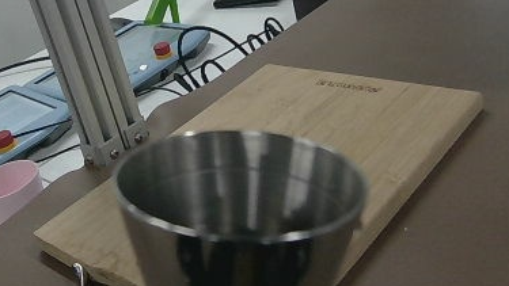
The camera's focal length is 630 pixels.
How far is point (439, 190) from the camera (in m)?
0.472
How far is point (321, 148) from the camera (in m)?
0.200
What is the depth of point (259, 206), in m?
0.203
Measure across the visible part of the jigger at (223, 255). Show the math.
Physical size ≈ 5.5 cm
Edge pixels: (136, 255), (342, 255)
Apparent size = 342 - 136 = 206 px
